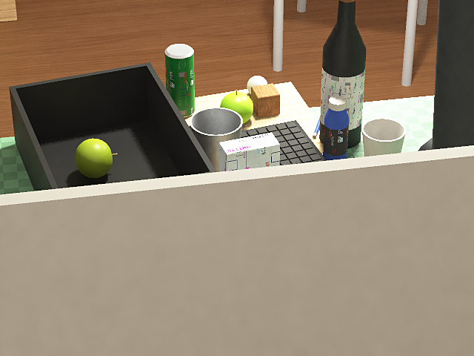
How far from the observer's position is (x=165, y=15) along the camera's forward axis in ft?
13.97

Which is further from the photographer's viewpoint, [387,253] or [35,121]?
[35,121]

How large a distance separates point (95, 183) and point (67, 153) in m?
0.11

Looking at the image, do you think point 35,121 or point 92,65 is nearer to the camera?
point 35,121

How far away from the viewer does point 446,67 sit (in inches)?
80.36

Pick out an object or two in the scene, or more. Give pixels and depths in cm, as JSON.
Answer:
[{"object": "block", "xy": [265, 100], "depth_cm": 251.6}, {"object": "bottle", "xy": [335, 130], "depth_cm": 237.0}]

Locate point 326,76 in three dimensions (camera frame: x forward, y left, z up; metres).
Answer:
(2.379, -0.157, 0.178)

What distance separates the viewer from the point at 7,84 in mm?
3910

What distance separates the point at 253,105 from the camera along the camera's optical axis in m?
2.55

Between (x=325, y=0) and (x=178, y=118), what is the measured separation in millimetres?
2124

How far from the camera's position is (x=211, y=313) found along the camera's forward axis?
154.6 cm

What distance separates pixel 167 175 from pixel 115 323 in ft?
2.82

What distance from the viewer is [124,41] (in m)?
4.12

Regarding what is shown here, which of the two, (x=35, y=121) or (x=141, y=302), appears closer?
(x=141, y=302)

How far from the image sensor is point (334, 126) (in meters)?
2.37

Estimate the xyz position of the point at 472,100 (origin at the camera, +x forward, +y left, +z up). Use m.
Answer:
(2.067, -0.359, 0.118)

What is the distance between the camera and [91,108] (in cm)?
246.4

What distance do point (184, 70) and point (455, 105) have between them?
59.5cm
